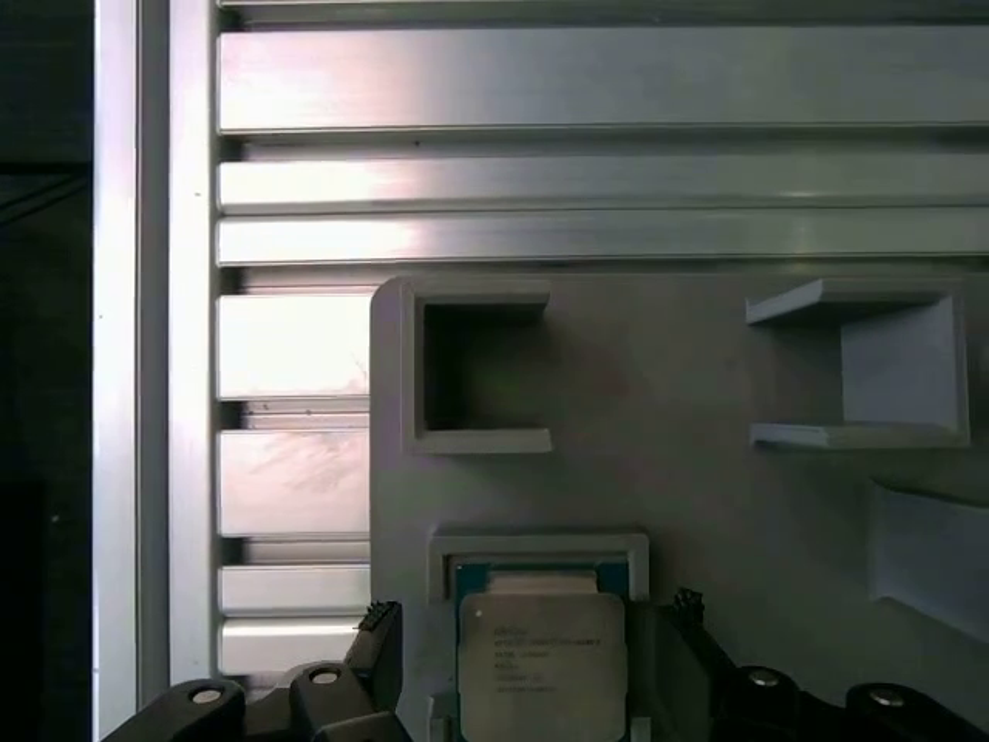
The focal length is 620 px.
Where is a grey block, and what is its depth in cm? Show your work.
Position in the image: (901, 328)
Edge pixels: (856, 280), (859, 448)
Span in pixels = sqrt((859 - 856)^2 + (448 - 280)^2) = 168 px
Physical span ≈ 3.8 cm
Depth = focal length * physical span / span in pixels = 620 * 3.8 / 168 = 14.0 cm
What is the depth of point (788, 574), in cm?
17.2
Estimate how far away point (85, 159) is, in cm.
103.8
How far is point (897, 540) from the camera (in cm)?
16.4
